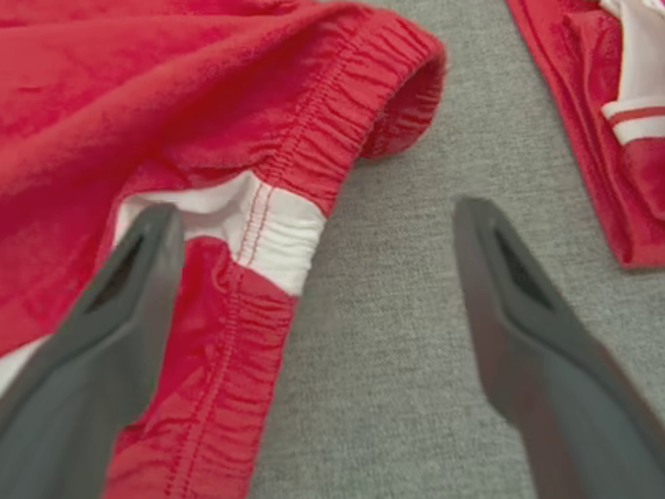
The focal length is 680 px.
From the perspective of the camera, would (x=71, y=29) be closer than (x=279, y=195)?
No

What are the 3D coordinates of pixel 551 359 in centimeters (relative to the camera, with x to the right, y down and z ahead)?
(2.5, 1.3, 8.2)

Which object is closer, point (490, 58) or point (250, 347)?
point (250, 347)

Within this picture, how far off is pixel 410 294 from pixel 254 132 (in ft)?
0.212

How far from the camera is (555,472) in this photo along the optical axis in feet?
0.249

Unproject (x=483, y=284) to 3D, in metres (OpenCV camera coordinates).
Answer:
(0.021, 0.005, 0.095)

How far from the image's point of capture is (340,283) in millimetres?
195

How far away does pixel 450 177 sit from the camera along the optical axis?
0.208 metres

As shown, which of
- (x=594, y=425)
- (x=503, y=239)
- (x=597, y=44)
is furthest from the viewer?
(x=597, y=44)

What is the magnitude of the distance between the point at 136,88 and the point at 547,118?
0.426 ft

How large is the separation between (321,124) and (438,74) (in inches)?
1.55

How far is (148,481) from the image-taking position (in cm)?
15.7

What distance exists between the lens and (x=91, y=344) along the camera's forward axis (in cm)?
8.0

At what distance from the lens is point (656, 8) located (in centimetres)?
20.6

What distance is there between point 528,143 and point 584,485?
0.517 feet

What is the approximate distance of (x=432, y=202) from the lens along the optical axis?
8.05 inches

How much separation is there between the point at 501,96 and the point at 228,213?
10.3 centimetres

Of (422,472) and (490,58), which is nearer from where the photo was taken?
(422,472)

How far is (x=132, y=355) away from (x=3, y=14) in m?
0.176

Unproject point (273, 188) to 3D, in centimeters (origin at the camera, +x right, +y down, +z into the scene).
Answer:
(-1.4, -1.5, 16.0)

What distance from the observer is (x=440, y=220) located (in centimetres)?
20.2

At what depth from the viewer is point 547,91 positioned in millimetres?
221

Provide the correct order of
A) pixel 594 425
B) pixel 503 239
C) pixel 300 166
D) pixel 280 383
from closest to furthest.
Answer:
pixel 594 425
pixel 503 239
pixel 300 166
pixel 280 383
